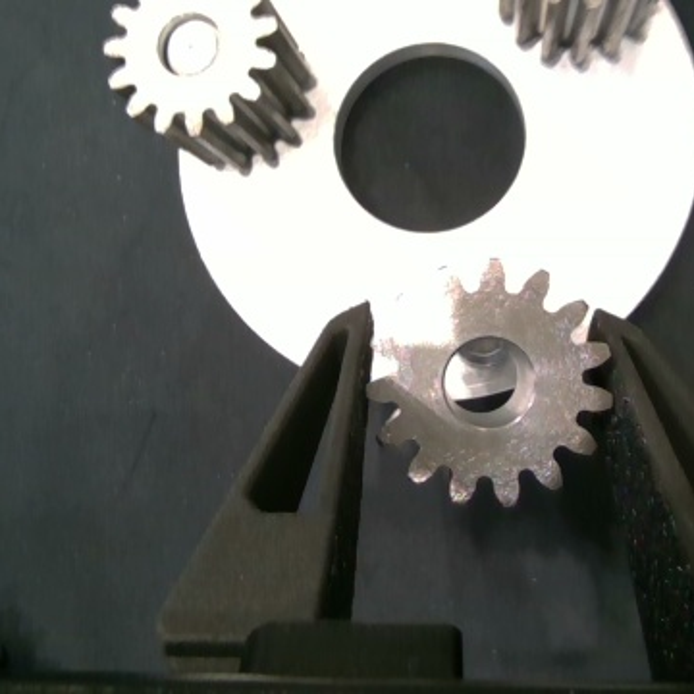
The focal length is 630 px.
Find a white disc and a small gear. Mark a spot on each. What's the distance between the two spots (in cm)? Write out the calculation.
White disc: pixel (305, 259), depth ≈ 16.5 cm
Small gear: pixel (579, 27), depth ≈ 14.5 cm
Offset across the image ≈ 8.5 cm
Depth offset = 16.5 − 14.5 = 2.0 cm
Total distance = √(offset across the image² + depth offset²) = √(8.5² + 2.0²) = 8.7 cm
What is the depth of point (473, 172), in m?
0.170
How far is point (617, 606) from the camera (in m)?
0.167
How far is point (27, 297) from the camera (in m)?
0.184
